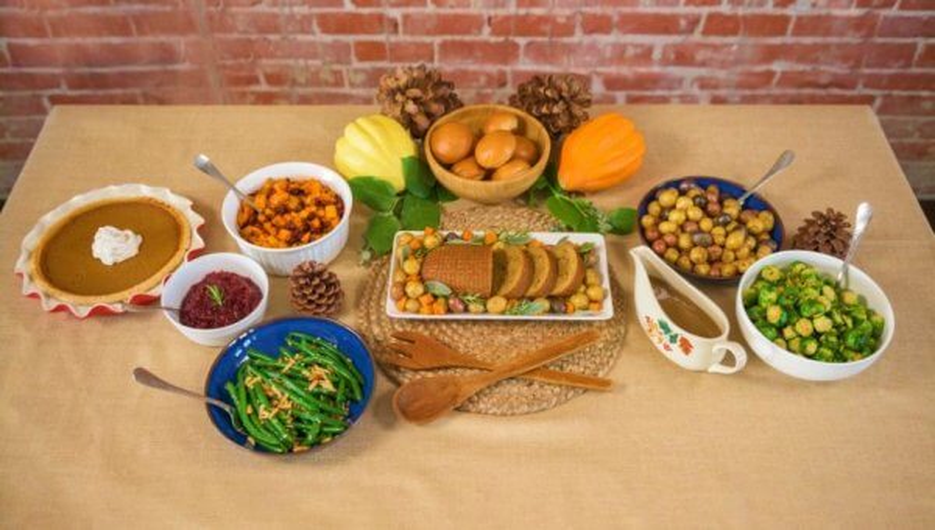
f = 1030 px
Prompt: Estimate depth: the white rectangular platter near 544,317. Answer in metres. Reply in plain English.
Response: Measured from the camera, the white rectangular platter near 544,317 is 1.401 metres away.

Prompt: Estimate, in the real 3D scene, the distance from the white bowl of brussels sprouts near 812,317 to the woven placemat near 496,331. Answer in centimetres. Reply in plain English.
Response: Between the white bowl of brussels sprouts near 812,317 and the woven placemat near 496,331, the distance is 41.9 centimetres.

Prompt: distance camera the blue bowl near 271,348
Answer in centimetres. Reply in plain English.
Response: The distance from the camera to the blue bowl near 271,348 is 138.5 centimetres.

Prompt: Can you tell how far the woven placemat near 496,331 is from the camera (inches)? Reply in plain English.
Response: The distance from the camera to the woven placemat near 496,331 is 56.1 inches.

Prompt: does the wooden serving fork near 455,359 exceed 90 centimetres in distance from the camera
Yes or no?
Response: yes

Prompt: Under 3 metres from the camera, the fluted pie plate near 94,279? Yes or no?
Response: yes

